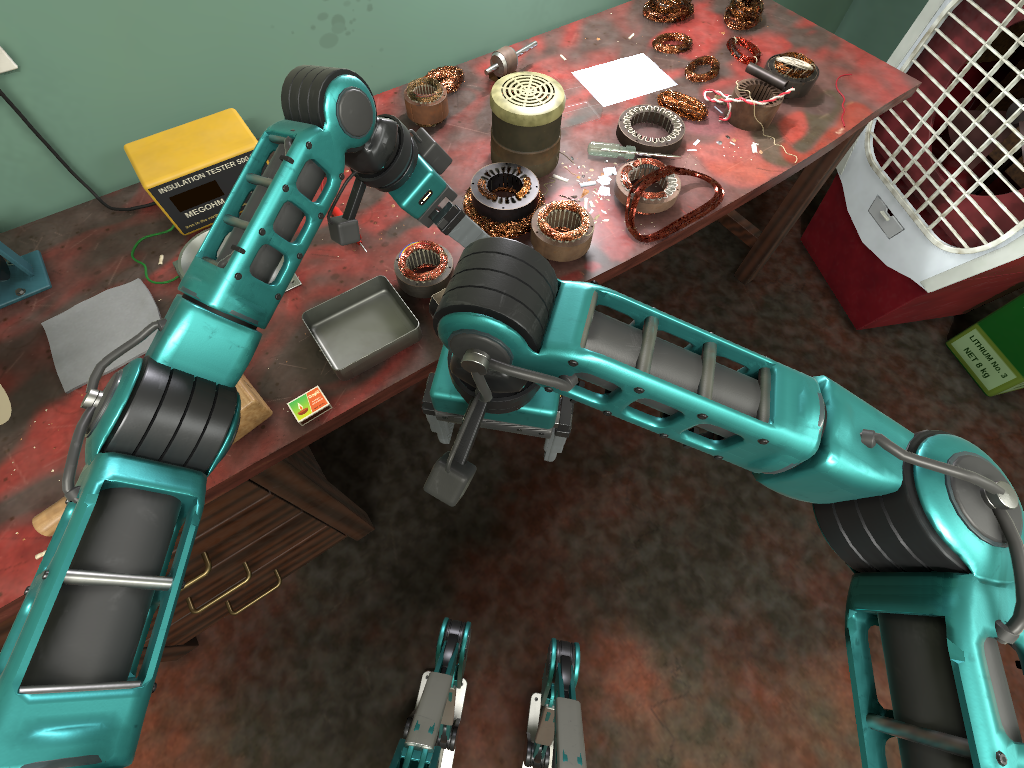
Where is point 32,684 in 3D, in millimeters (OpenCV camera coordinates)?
(-260, 163, 252)

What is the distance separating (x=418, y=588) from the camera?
4.211ft

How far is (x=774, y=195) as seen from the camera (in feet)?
6.680

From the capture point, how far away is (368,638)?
1226mm

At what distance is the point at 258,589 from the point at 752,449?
1.273m

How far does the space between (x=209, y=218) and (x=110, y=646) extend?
0.815m

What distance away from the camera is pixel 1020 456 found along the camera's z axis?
1.499m

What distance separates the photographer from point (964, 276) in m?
1.301

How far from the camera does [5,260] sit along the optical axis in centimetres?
83.0

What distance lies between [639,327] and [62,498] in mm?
773

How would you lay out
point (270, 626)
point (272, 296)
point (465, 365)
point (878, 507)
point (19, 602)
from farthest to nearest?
1. point (270, 626)
2. point (19, 602)
3. point (272, 296)
4. point (878, 507)
5. point (465, 365)

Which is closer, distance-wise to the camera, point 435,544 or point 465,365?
point 465,365

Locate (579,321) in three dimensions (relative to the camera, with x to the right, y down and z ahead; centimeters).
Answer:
(3.7, -3.4, 25.6)

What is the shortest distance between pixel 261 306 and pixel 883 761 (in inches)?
20.43

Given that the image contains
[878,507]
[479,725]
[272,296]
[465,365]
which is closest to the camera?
[465,365]

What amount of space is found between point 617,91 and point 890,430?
1093 millimetres

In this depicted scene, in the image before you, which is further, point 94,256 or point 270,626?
point 270,626

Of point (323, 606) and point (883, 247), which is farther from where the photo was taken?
point (883, 247)

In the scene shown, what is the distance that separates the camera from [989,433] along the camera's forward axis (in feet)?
5.034

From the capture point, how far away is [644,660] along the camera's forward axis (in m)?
1.216

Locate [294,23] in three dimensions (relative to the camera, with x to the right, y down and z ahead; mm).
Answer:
(-422, -700, 902)

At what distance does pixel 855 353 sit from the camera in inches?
65.64

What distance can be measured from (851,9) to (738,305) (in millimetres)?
1490
